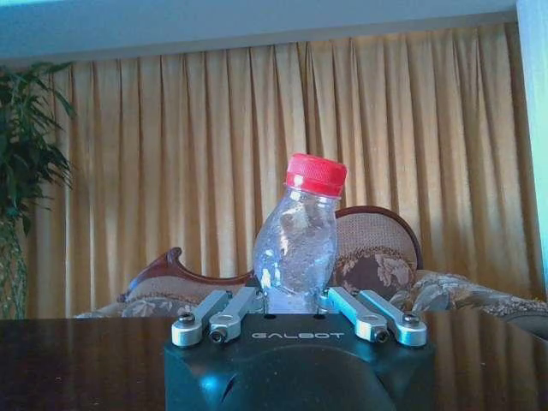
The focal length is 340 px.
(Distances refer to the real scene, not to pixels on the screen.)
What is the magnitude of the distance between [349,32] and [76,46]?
1.914 metres

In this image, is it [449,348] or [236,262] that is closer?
[449,348]

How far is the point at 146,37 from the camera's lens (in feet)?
7.309

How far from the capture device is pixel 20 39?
84.73 inches

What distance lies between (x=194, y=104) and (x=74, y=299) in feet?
5.698

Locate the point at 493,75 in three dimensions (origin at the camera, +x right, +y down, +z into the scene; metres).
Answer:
(1.606, -0.949, 2.382)

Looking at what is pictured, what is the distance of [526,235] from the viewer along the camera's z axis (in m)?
2.250

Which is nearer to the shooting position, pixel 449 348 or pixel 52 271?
pixel 449 348

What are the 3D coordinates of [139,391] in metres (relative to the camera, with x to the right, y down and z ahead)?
(-0.158, 0.224, 0.403)

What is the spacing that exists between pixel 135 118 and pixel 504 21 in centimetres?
277.6

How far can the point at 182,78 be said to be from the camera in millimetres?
2552

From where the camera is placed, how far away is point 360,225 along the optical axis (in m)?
1.821

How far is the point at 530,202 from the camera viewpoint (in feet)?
7.393

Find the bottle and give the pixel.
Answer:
[297, 248]

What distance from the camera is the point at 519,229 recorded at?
226.6cm

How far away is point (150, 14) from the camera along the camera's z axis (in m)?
1.957

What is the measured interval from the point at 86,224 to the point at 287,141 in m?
1.646

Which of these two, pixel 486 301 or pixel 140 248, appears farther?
pixel 140 248
